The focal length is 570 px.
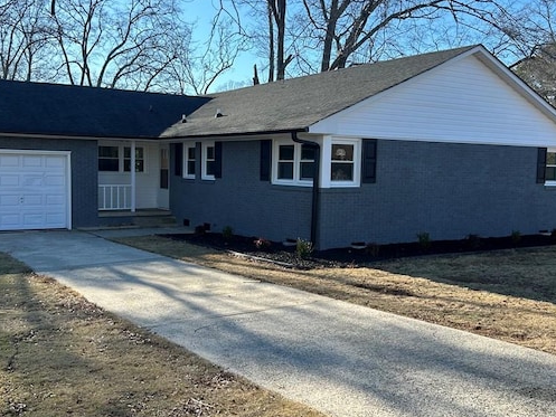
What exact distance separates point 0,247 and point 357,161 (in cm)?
816

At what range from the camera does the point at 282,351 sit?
5.56 metres

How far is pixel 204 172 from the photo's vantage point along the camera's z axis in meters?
16.5

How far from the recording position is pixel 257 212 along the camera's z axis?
46.4 feet

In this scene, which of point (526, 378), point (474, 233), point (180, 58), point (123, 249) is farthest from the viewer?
point (180, 58)

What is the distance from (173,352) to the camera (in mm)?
5404

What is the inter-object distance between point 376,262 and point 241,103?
8.23m

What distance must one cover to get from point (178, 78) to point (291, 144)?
94.7 ft

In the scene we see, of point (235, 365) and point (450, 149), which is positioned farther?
point (450, 149)

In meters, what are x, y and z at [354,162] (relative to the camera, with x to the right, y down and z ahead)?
(1.72, -1.04, 12.89)

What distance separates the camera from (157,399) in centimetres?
424

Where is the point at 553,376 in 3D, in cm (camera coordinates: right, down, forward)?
(238, 145, 502)

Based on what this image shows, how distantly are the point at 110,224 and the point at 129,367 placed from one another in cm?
1245

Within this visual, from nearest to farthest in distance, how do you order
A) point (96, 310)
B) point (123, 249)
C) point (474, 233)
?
1. point (96, 310)
2. point (123, 249)
3. point (474, 233)

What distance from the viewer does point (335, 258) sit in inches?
461

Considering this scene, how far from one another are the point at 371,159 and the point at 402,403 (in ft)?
30.2

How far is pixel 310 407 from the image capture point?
420 cm

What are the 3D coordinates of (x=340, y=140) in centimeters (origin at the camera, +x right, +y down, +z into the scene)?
(138, -151, 1259)

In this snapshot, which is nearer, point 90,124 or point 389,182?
point 389,182

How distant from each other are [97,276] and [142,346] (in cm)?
410

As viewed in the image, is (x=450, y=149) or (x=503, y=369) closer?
(x=503, y=369)

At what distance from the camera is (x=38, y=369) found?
15.7 feet

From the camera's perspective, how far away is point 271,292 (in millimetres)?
8365
